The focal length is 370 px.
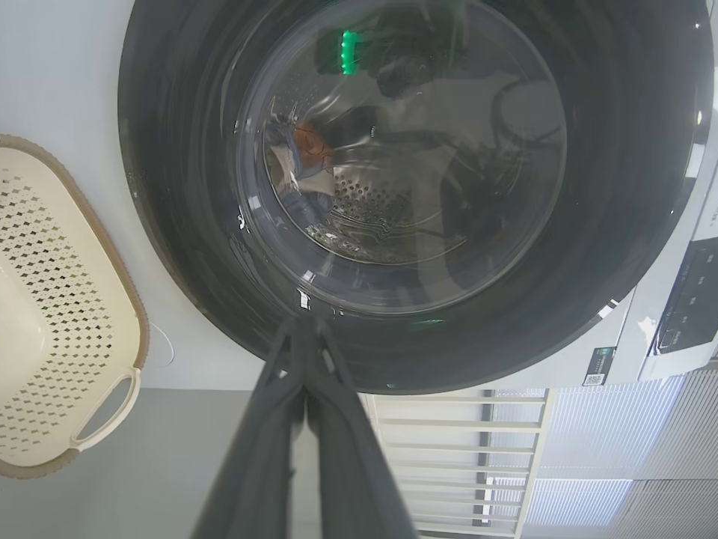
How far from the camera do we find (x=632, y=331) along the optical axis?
1.345 feet

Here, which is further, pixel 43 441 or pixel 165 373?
pixel 165 373

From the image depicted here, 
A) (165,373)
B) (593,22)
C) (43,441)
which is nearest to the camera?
(593,22)

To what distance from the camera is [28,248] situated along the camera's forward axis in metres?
0.373

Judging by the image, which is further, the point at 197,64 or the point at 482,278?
the point at 482,278

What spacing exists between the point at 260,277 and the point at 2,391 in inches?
13.12

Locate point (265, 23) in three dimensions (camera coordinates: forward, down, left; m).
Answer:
(0.258, -0.183, 0.068)

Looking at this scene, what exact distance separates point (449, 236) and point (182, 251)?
0.865 ft

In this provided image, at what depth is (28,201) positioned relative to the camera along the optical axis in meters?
0.338

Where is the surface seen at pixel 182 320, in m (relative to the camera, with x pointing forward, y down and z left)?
(0.456, 0.067, 0.230)

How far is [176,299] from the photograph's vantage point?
43.6cm

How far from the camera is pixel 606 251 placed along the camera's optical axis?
1.040ft

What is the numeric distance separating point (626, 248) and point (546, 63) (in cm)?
15.7

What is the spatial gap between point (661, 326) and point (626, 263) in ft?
0.488

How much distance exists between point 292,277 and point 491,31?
283mm

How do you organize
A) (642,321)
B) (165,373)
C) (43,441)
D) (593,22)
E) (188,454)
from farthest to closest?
(188,454), (165,373), (642,321), (43,441), (593,22)

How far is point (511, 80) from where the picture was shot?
294mm

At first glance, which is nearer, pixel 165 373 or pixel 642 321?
pixel 642 321

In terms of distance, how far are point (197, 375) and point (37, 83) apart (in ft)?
1.328

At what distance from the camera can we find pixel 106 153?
0.336 meters

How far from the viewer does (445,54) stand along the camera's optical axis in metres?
0.296

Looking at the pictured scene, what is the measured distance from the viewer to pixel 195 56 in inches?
10.19

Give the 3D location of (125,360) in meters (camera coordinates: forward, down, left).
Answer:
(0.417, 0.113, 0.286)
